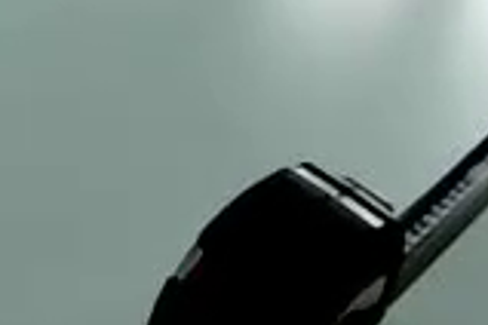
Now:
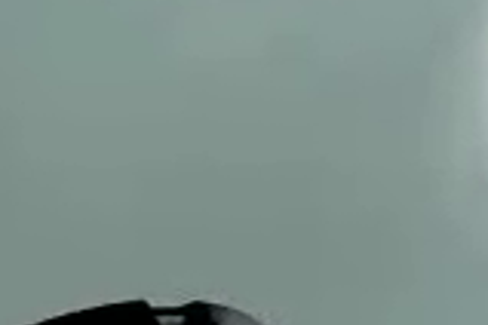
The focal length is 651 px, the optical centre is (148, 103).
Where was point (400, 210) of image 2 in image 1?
[305, 104]
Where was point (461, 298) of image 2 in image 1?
[375, 156]
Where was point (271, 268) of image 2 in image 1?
[240, 165]
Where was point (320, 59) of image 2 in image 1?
[192, 0]
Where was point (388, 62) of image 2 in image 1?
out of view
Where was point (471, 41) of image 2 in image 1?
out of view
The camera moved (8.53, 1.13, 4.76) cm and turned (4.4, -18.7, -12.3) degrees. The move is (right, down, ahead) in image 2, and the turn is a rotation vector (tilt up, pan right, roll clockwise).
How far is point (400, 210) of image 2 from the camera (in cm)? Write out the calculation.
Match in image 1: (305, 104)
Lens distortion: too large to triangulate
Depth ~ 26.5 cm
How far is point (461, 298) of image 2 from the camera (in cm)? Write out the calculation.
Match in image 1: (375, 156)
Lens distortion: too large to triangulate
Depth ~ 22.2 cm
